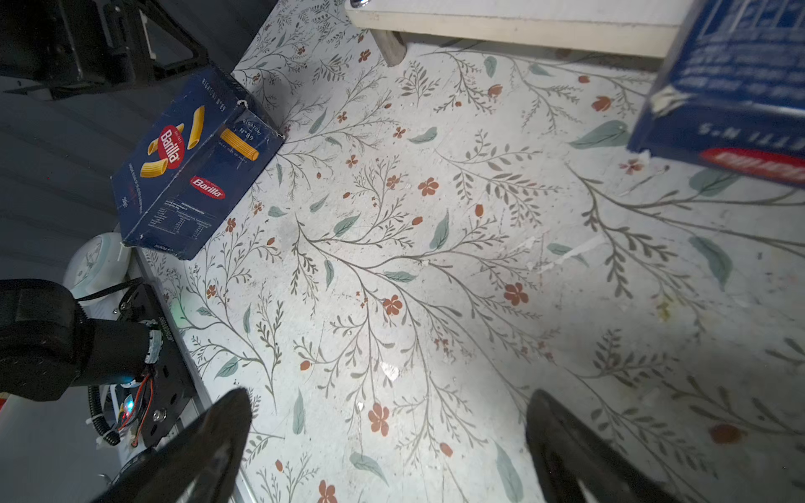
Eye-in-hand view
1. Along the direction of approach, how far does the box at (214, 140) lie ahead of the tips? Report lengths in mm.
Around 249 mm forward.
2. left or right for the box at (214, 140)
Left!
